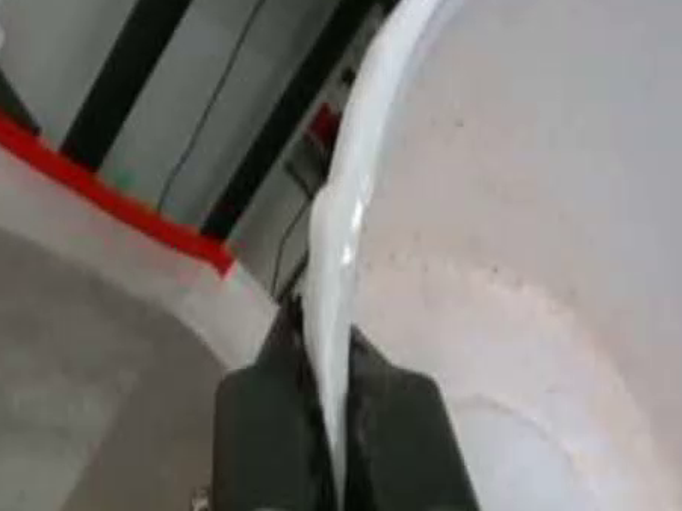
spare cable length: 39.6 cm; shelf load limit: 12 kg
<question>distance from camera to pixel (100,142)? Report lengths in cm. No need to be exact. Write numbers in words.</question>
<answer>ninety-six centimetres</answer>
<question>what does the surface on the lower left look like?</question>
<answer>it's a plain, dull grey surface.</answer>
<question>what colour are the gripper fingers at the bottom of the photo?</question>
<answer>they're dark grey, nearly black.</answer>
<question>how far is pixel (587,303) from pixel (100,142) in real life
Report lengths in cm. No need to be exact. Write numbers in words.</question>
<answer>eighty-six centimetres</answer>
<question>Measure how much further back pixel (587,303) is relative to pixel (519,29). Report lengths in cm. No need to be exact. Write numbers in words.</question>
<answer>four centimetres</answer>
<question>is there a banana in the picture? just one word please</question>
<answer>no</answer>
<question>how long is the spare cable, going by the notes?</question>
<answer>39.6 cm</answer>
